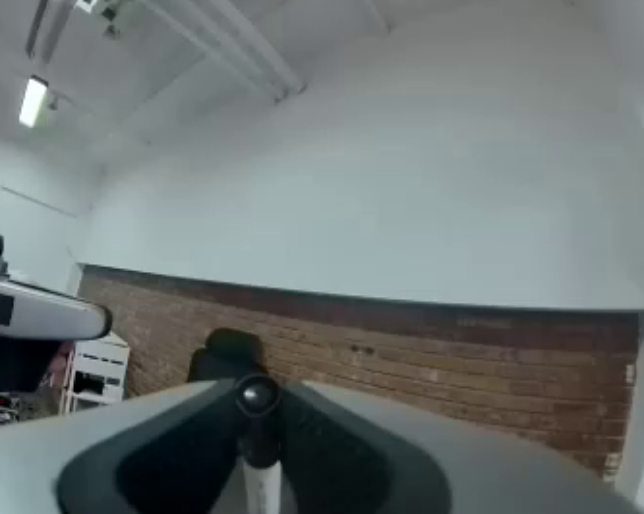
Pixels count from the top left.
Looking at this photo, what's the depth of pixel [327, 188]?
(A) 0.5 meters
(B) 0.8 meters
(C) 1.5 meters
(C)
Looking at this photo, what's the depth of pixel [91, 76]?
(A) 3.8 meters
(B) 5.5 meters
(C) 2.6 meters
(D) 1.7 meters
(D)
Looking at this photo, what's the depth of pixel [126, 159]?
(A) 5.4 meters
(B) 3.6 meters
(B)
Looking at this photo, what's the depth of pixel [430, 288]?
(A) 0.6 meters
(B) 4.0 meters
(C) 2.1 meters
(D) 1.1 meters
(D)
